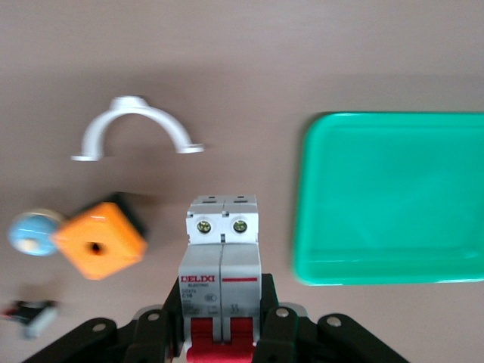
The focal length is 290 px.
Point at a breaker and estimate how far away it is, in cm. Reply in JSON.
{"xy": [219, 272], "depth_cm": 13.2}
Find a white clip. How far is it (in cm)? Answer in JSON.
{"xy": [125, 105], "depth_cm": 34.0}
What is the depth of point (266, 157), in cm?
38.8
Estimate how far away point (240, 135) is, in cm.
37.4
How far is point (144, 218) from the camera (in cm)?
41.7
